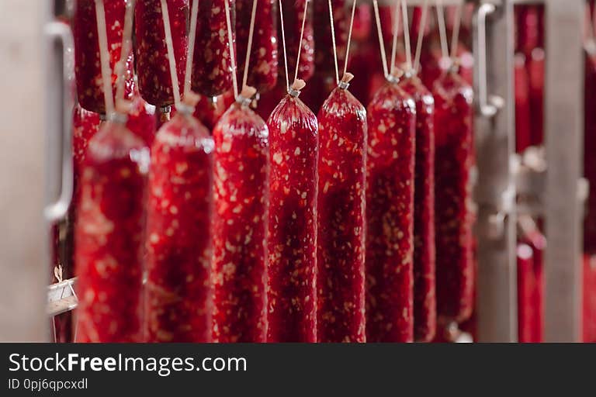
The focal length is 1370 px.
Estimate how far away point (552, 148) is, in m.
2.347
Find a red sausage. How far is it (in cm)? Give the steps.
Position in the image: (424, 213)
Edges: (414, 76), (426, 341)
Size in the image = √((426 - 414)² + (341 - 76)²) = 265 px
True size ≈ 36.0 cm
Distance = focal length × true size / size in the image = 1370 × 36.0 / 265 = 186.1 cm
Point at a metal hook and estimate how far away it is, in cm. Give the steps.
Position in the image: (481, 64)
Edges: (480, 5), (486, 117)
Size in the image = √((486 - 480)² + (117 - 5)²) = 112 px
True size ≈ 17.1 cm
Distance = focal length × true size / size in the image = 1370 × 17.1 / 112 = 209.2 cm
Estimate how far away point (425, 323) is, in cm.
186.6
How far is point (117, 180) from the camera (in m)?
1.393
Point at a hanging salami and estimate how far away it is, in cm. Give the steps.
Position in the image: (389, 215)
Edges: (389, 341), (392, 76)
Size in the image = √((392 - 389)² + (341 - 76)²) = 265 px
True size ≈ 34.5 cm
Distance = focal length × true size / size in the image = 1370 × 34.5 / 265 = 178.4 cm
